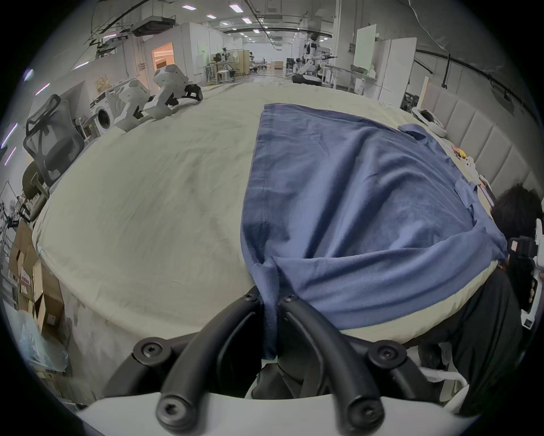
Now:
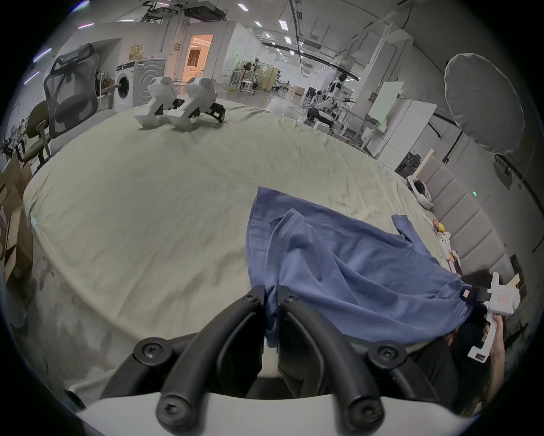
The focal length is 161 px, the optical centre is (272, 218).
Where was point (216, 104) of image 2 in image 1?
[190, 85]
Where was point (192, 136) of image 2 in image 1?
[172, 116]
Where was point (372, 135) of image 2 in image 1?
[364, 85]
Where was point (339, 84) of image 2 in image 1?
[314, 44]
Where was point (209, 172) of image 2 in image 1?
[191, 132]
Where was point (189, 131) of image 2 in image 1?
[169, 115]
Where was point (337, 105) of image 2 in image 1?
[319, 66]
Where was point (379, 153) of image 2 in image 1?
[376, 98]
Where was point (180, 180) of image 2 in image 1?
[161, 148]
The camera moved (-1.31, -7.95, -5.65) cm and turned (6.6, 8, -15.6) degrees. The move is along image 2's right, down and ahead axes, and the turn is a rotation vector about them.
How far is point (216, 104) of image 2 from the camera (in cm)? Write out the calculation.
Same point in image 1: (190, 85)
Lens distortion: too large to triangulate
Estimated depth ≈ 47.4 cm
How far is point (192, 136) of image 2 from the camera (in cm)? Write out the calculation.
Same point in image 1: (172, 116)
Lens distortion: too large to triangulate
Estimated depth ≈ 39.9 cm
